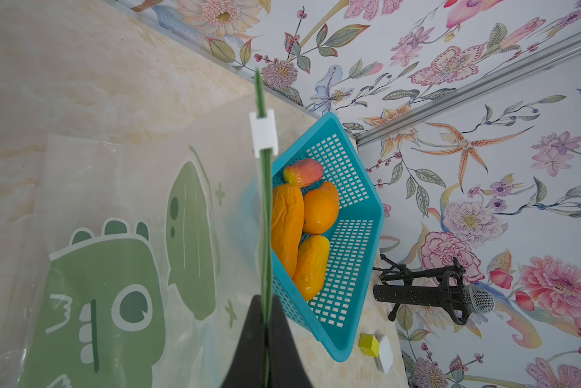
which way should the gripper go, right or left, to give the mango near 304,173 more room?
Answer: Left
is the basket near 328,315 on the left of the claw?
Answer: Nope
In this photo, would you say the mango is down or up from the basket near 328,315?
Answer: Up
